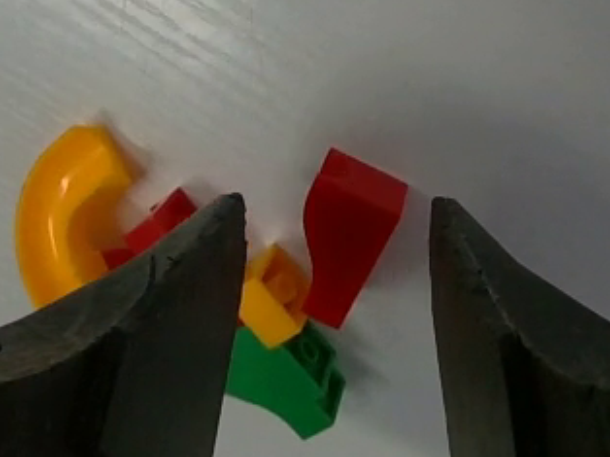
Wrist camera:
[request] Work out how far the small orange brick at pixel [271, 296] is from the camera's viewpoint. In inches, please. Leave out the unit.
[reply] 6.5
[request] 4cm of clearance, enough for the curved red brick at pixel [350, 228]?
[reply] Yep
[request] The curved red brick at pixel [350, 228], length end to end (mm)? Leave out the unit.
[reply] 34
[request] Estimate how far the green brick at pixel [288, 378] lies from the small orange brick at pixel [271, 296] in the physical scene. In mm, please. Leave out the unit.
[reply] 21
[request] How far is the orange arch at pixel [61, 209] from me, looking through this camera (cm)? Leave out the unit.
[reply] 16.7
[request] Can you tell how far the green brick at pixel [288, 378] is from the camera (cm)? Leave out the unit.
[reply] 17.1
